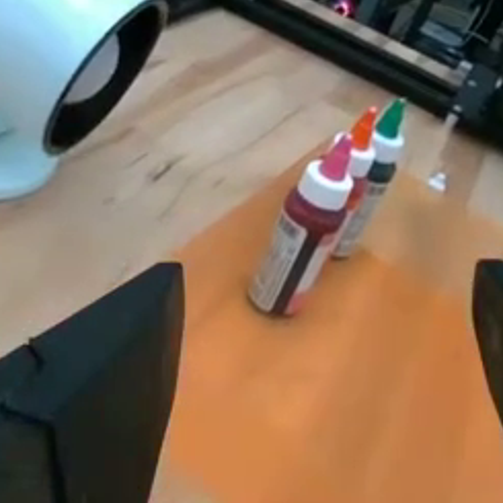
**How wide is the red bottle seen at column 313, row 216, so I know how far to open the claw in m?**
0.034

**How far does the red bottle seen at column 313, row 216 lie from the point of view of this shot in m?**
0.372

